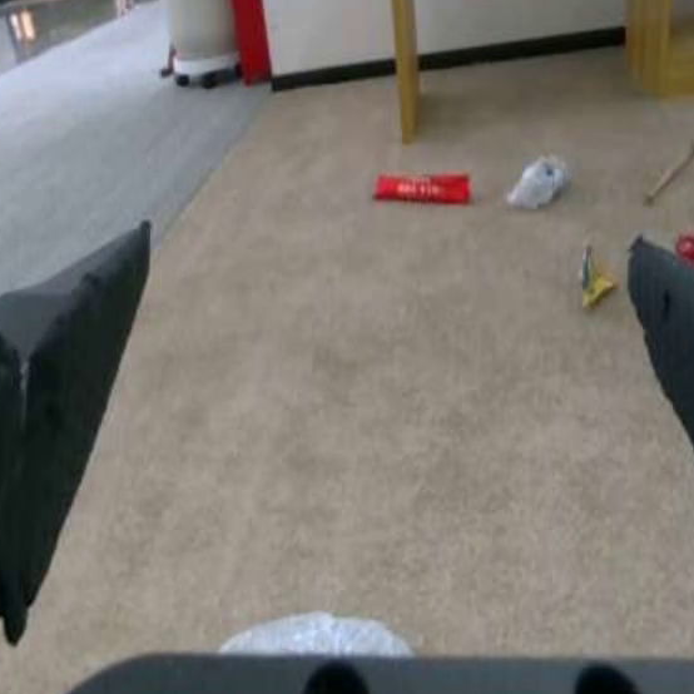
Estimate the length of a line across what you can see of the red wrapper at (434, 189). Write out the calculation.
Actual size ≈ 21.0 cm
Edges: (375, 189), (469, 189)
Size in the image = 469 − 375 = 94 px
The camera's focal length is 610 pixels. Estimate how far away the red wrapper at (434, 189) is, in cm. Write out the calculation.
Depth = focal length × actual size / size in the image = 610 × 21.0 / 94 = 136.3 cm
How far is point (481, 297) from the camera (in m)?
1.03
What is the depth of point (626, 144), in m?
1.40
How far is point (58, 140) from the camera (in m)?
2.31
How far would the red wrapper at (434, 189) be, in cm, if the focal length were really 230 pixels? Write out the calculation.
Depth = focal length × actual size / size in the image = 230 × 21.0 / 94 = 51.4 cm
